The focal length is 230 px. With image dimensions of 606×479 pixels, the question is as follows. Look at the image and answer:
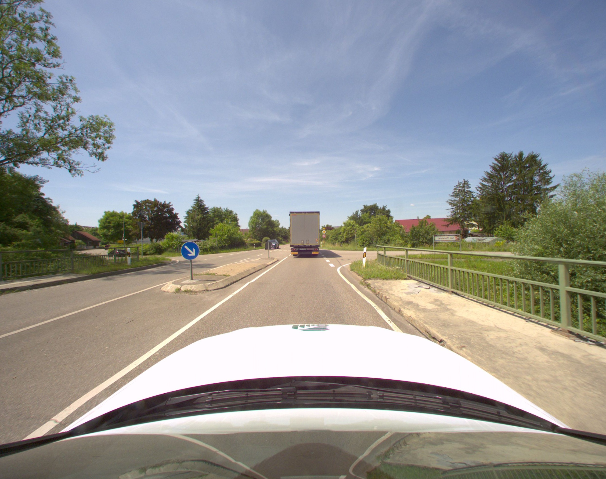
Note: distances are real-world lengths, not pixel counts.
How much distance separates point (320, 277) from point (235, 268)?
4194 mm

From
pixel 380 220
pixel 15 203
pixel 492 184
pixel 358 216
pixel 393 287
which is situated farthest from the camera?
pixel 358 216

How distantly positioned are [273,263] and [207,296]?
8745 mm

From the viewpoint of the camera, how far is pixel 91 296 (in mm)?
6237

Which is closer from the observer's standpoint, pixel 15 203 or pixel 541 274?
pixel 541 274

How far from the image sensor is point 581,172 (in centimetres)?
751

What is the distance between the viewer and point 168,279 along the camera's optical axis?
8.75m

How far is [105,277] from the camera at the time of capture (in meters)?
9.77

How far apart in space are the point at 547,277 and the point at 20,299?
14605 millimetres

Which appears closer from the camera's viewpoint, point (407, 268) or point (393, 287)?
point (393, 287)

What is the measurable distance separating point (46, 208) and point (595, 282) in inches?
2944

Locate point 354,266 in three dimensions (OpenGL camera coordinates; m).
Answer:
(2.12, -1.25, -10.16)

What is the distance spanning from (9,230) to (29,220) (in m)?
5.59

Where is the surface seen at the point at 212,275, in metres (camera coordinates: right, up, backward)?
(-3.54, -1.37, -8.49)

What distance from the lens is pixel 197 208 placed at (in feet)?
212

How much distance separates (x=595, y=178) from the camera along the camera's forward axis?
6.90 meters

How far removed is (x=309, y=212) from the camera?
18905mm

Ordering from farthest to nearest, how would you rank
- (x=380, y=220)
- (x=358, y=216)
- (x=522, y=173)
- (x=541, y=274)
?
(x=358, y=216) → (x=522, y=173) → (x=380, y=220) → (x=541, y=274)

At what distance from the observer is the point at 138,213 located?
52.0 meters

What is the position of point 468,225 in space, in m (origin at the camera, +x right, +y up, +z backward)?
(53.05, 4.13, -74.63)

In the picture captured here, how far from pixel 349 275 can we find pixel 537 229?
20.4ft

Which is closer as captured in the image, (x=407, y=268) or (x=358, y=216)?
(x=407, y=268)

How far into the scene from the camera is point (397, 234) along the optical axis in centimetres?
3278
